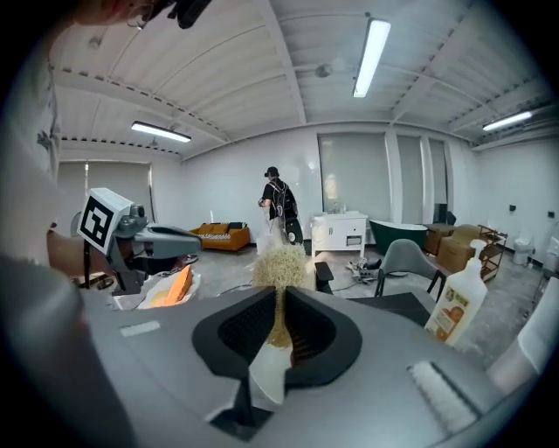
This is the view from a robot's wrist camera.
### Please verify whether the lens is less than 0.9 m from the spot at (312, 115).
no

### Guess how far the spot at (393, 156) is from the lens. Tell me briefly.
The spot at (393, 156) sits about 2.05 m away.

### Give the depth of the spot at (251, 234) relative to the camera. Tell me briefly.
3.22 m.

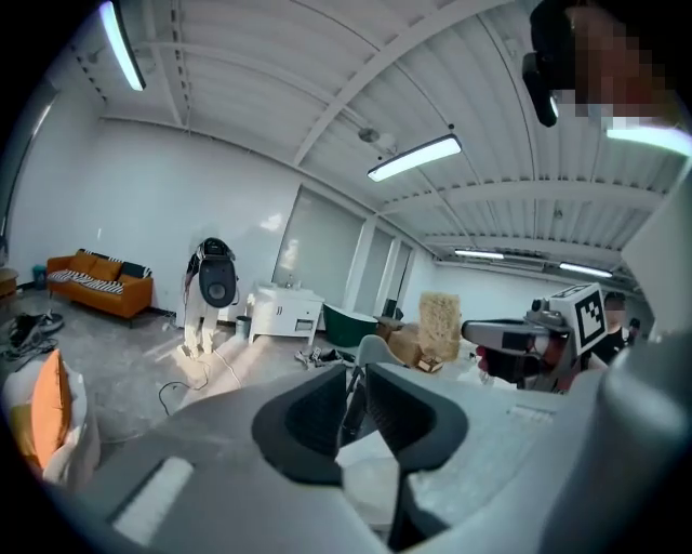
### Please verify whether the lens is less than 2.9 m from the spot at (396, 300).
no

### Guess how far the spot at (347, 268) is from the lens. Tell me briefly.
The spot at (347, 268) sits about 3.31 m away.

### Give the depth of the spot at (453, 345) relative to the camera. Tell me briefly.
0.18 m.

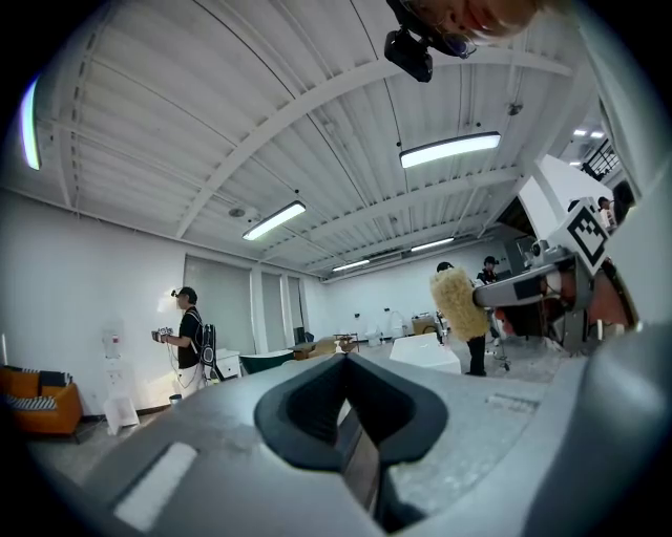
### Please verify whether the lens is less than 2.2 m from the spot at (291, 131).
yes

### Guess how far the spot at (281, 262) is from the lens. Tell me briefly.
The spot at (281, 262) sits about 4.01 m away.

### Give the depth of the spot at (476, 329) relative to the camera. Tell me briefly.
0.15 m.

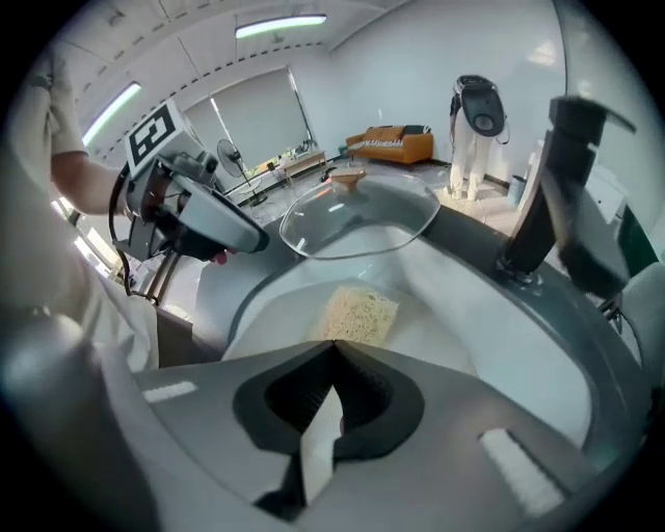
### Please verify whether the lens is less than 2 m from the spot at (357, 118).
no

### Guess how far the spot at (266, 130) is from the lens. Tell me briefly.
The spot at (266, 130) sits about 2.69 m away.

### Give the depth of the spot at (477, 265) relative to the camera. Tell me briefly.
0.16 m.

